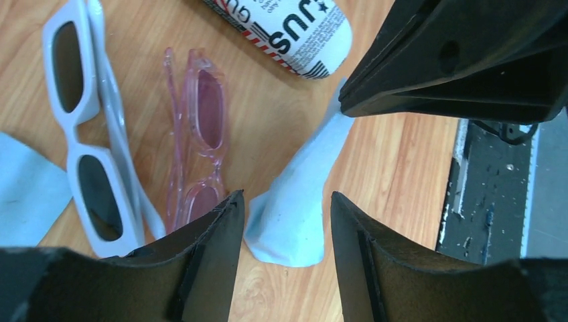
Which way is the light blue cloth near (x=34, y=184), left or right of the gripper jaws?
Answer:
Left, as far as I can tell.
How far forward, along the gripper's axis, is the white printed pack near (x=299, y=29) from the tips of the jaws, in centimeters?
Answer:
That'd be 12.2 centimeters.
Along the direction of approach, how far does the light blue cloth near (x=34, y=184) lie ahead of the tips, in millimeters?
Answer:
Something like 12 millimeters.
